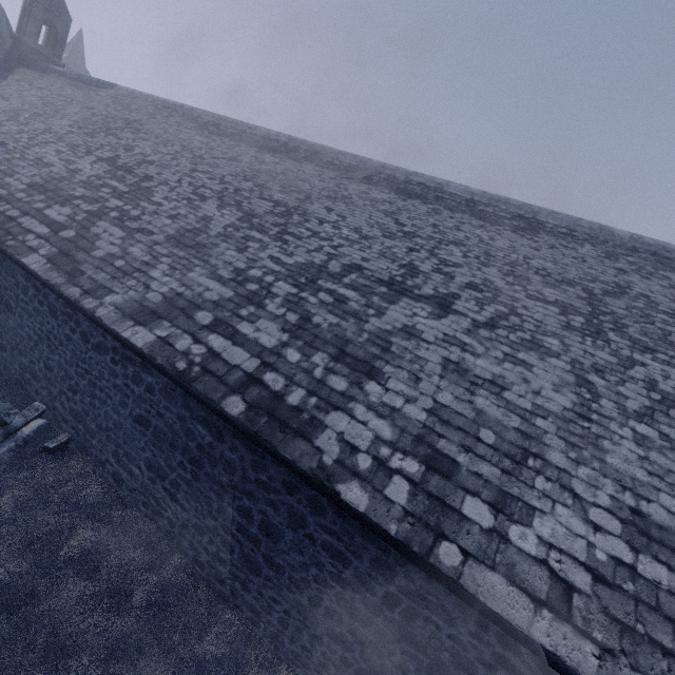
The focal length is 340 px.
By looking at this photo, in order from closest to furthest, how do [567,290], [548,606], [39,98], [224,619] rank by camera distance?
[548,606] → [224,619] → [567,290] → [39,98]

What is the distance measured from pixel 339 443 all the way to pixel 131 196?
8640 mm

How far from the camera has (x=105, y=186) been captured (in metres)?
9.16

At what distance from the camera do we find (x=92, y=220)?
26.0ft

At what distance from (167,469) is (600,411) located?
660 centimetres

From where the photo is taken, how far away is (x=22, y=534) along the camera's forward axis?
14.8ft

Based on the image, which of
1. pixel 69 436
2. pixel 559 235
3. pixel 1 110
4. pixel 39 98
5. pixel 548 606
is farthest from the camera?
pixel 39 98

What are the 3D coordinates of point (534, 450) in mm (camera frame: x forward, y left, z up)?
(4445, -2591, -1493)

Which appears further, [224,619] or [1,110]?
[1,110]

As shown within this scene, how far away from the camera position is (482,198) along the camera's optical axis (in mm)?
9461

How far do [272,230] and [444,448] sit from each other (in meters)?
6.20

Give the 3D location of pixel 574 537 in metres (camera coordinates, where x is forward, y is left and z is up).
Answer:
(3.79, -2.66, -2.24)

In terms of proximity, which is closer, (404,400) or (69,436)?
(404,400)

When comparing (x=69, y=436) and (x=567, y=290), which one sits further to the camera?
(x=567, y=290)

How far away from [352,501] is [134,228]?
7.66 m

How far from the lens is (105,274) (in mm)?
6617

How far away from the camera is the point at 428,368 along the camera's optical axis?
5.29m

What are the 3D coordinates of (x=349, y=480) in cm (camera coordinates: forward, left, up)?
(412, -15, -174)

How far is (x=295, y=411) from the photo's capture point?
473cm

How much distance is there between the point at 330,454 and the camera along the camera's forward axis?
4.34 m

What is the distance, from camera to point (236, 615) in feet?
15.6

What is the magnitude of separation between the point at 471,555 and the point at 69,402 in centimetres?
721

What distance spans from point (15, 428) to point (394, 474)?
262 inches
